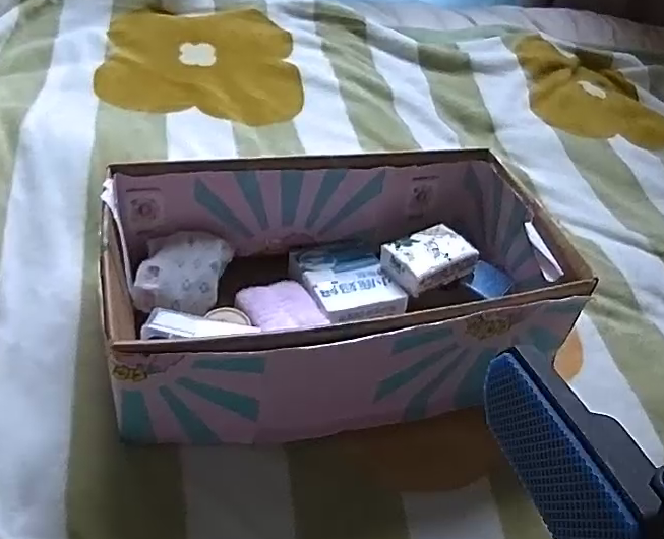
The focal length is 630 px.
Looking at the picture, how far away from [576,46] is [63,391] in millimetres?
885

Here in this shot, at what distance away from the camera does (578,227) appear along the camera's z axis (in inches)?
24.59

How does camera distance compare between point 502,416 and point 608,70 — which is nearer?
point 502,416

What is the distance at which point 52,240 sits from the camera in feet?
1.492

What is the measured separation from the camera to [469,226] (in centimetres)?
54.5

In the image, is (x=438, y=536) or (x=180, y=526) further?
(x=438, y=536)

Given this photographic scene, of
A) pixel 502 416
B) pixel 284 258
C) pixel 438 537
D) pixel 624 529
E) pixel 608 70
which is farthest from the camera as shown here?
pixel 608 70

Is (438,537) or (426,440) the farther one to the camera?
(426,440)

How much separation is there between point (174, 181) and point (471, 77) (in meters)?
0.519

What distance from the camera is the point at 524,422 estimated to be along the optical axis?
108 mm

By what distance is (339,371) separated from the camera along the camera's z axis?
1.192 feet

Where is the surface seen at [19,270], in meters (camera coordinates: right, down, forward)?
(-0.232, 0.006, 0.429)

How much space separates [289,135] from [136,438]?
366mm

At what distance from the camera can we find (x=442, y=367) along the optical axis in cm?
39.7

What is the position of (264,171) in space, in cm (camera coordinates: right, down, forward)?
(-4.9, -7.2, 45.6)

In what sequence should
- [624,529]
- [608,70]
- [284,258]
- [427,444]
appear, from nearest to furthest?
[624,529]
[427,444]
[284,258]
[608,70]

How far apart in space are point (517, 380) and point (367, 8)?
3.142 feet

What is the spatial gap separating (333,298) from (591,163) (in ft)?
1.407

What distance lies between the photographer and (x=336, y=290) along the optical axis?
453mm

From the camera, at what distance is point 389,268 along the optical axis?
47.2 cm

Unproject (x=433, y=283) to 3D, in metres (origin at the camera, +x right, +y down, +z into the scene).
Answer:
(0.075, 0.011, 0.458)

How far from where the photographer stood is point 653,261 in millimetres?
579

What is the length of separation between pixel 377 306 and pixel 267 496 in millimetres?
154
